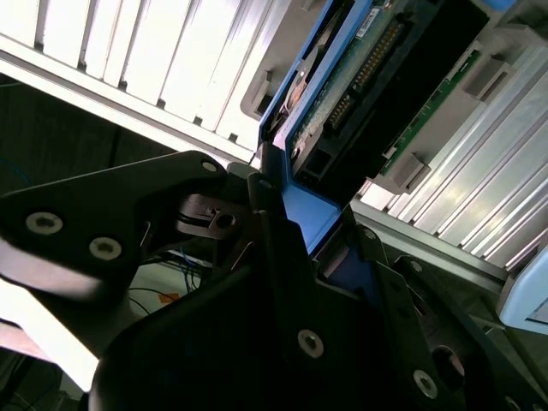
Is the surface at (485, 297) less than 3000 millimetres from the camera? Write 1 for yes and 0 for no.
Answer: 1
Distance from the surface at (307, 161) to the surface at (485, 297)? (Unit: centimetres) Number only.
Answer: 182.9
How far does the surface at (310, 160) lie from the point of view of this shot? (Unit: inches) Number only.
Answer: 4.8
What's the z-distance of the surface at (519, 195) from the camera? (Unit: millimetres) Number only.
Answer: 391
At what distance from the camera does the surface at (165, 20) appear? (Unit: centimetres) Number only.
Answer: 30.2
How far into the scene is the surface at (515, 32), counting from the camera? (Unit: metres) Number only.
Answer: 0.279
